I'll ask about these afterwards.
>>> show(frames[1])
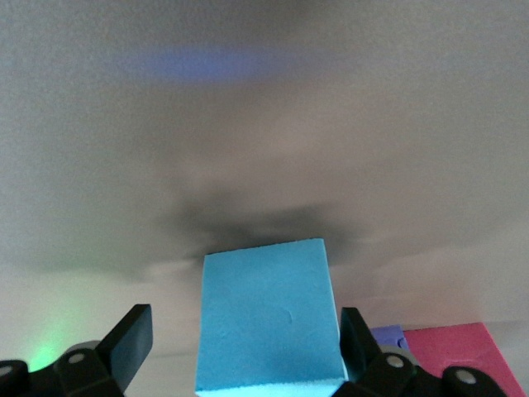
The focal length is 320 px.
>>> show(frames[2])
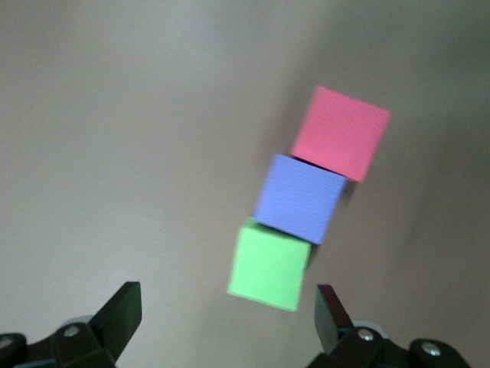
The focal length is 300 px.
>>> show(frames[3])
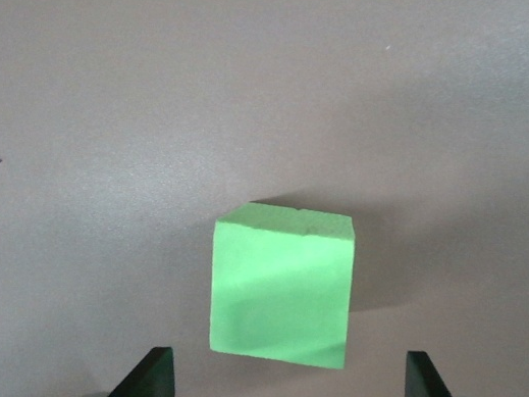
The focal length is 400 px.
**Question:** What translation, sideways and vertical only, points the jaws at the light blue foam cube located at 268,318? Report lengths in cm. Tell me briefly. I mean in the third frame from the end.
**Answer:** 1.1 cm to the right and 1.8 cm up, roughly.

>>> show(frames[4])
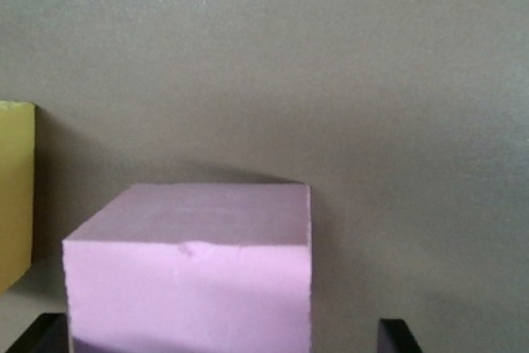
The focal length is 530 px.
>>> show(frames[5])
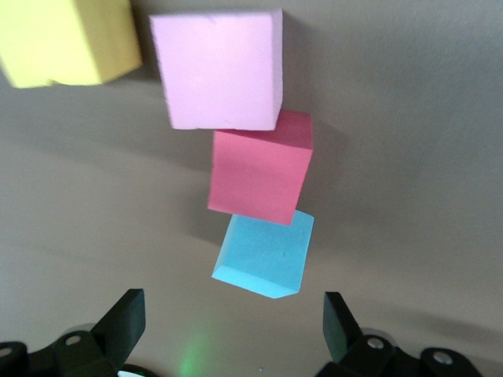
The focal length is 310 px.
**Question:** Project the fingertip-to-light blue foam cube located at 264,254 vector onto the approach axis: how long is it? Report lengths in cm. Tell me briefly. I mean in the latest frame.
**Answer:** 6.0 cm or so.

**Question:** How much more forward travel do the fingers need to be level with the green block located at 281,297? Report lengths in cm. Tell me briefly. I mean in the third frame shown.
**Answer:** Around 0.8 cm to go.

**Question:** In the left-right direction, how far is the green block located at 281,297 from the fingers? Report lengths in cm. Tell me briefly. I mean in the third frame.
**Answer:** 0.4 cm to the left, approximately.

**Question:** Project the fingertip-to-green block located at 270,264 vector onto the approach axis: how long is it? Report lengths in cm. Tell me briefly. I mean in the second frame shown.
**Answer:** About 8.9 cm along the axis.

